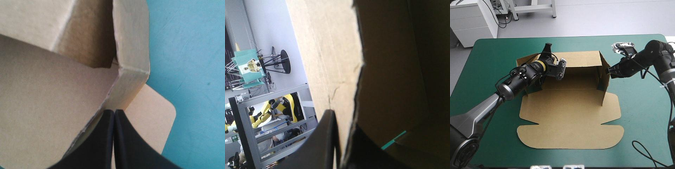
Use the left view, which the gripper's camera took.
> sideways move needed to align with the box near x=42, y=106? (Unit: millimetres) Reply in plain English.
Measured sideways from the fingers, the position of the box near x=42, y=106 is 132 millimetres to the left.
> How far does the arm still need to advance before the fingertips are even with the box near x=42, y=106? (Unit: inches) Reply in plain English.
Along the gripper's pointing direction, the box near x=42, y=106 lies ahead of the fingertips by 7.1 inches.
